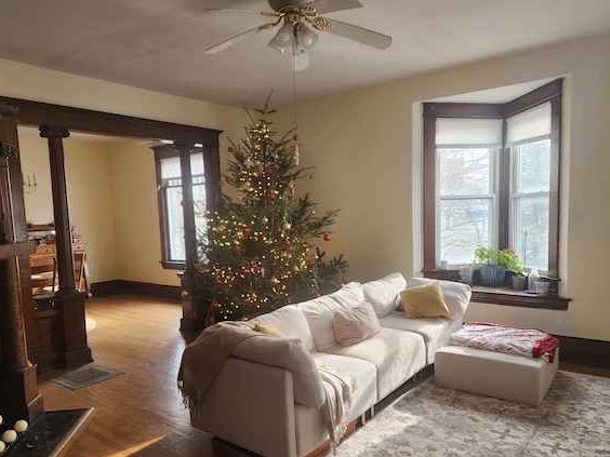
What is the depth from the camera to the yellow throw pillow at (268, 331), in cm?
297.6
